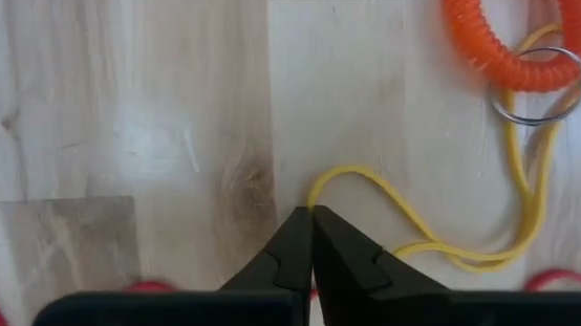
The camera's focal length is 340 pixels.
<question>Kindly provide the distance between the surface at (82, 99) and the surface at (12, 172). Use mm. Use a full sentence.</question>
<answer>The distance of the surface at (82, 99) from the surface at (12, 172) is about 29 mm.</answer>
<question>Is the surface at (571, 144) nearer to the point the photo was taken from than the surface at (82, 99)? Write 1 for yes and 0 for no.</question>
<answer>0</answer>
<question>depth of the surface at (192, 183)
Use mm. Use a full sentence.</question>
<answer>From the viewpoint of this photo, the surface at (192, 183) is 101 mm away.</answer>
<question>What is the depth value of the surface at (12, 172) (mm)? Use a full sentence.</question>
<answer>The camera is separated from the surface at (12, 172) by 94 mm.</answer>
